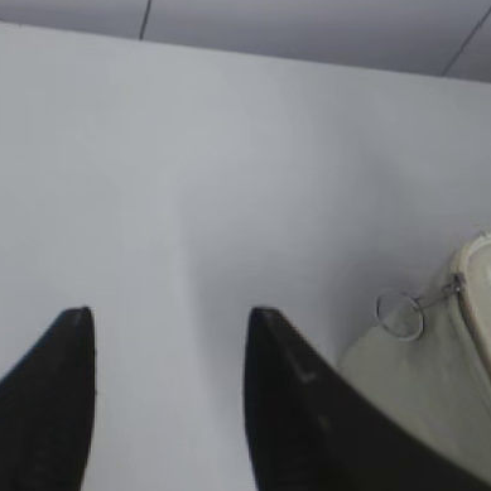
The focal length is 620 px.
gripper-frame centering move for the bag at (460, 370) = right: 14.5 cm, then down: 11.9 cm
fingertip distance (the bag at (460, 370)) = 24.4 cm
